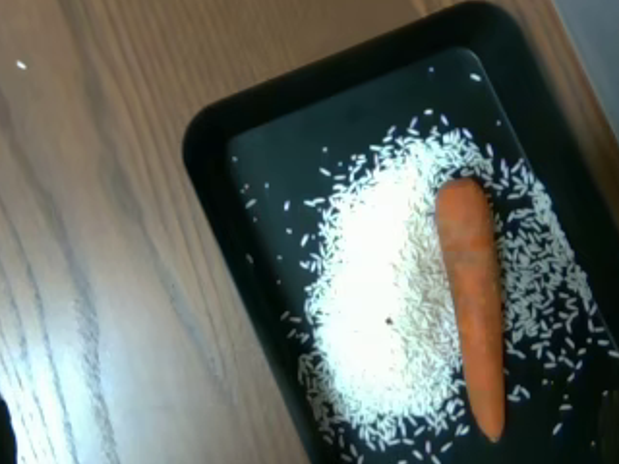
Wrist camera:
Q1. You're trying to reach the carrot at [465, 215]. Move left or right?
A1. Looks like right.

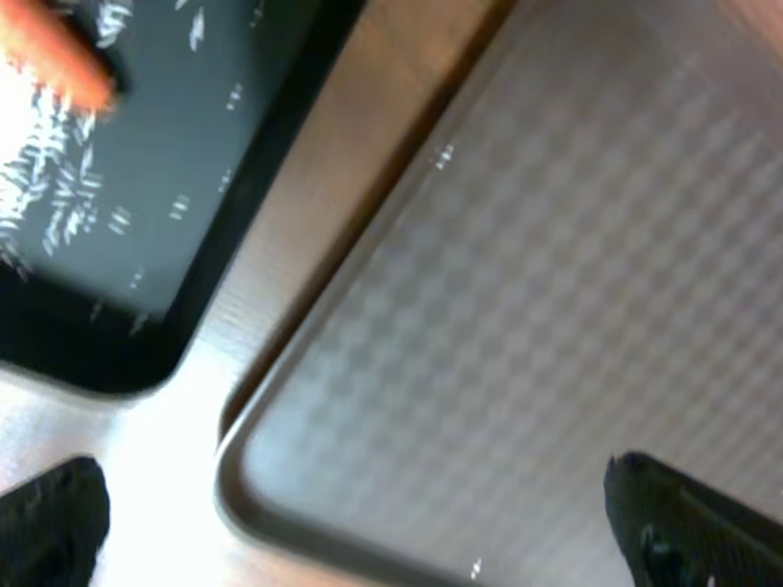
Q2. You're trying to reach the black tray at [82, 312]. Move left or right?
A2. Looks like left.

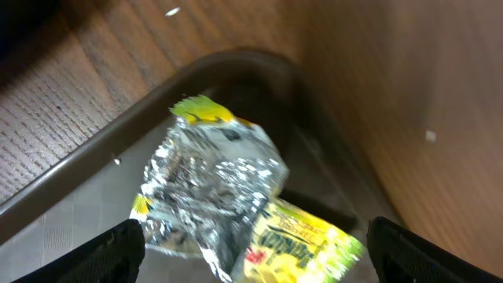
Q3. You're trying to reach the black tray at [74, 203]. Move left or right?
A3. Looks like left.

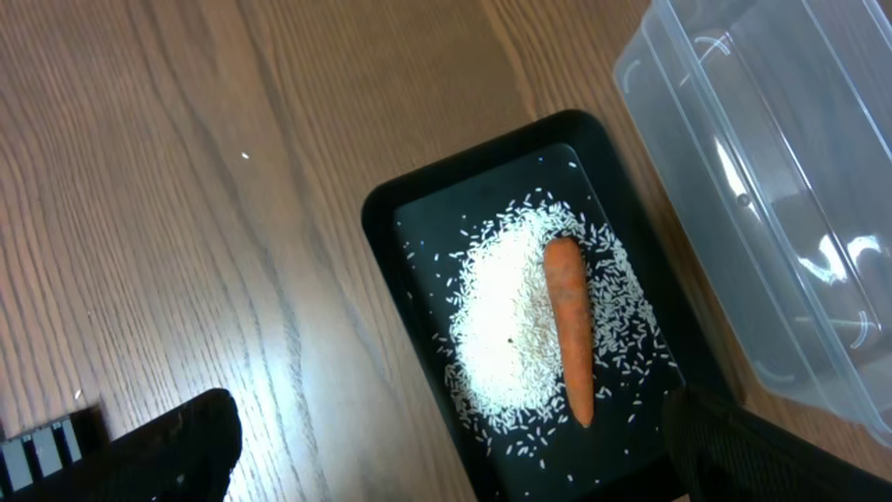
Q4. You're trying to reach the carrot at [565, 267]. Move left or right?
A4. Looks like right.

